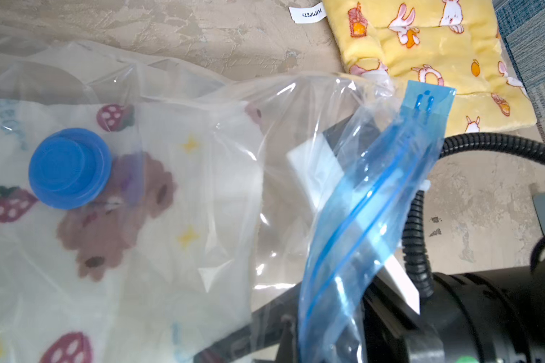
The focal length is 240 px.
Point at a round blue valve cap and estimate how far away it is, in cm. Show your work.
Location: (70, 166)
Edges: (70, 128), (70, 209)
Span in the image = 209 − 128 = 81 px
Real span ≈ 5.8 cm
Depth = focal length × real span ÷ span in the image = 240 × 5.8 ÷ 81 = 17.2 cm
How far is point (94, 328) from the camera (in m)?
0.172
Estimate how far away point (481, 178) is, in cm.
39.1
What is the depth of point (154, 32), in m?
0.263
